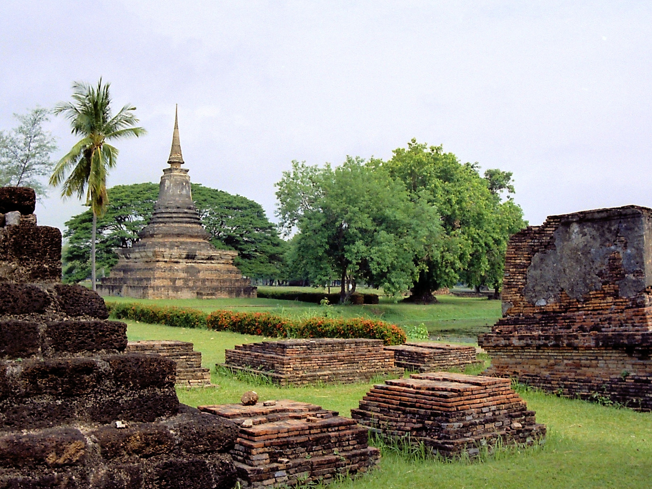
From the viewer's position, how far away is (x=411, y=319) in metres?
31.2

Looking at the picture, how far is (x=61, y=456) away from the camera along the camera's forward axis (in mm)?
3088

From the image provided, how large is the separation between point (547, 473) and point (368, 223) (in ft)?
82.3

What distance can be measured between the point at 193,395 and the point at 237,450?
455 cm

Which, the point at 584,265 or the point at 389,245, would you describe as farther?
the point at 389,245

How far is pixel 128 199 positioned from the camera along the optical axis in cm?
4472

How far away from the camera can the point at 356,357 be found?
12.4 metres

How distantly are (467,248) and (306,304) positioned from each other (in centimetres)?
815

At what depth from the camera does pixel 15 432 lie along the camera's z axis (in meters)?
3.09

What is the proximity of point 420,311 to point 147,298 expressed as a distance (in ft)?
41.0

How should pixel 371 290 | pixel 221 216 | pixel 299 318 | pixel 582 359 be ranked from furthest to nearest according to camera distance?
pixel 371 290
pixel 221 216
pixel 299 318
pixel 582 359

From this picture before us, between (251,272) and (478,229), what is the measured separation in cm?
1517

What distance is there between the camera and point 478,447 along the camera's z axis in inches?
266

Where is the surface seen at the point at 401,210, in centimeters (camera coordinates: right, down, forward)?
(337, -153, 3223)

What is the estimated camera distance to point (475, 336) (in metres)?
23.5

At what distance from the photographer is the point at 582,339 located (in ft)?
33.2

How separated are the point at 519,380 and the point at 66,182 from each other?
2096 centimetres

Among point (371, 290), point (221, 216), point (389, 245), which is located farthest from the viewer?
point (371, 290)

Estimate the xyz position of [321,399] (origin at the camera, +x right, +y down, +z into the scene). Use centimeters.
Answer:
(-6, 215, 993)

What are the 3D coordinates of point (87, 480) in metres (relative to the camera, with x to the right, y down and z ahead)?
(-1.05, 1.04, 3.12)

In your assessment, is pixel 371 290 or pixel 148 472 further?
pixel 371 290

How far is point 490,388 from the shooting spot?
728 centimetres

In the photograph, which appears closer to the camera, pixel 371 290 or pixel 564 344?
pixel 564 344
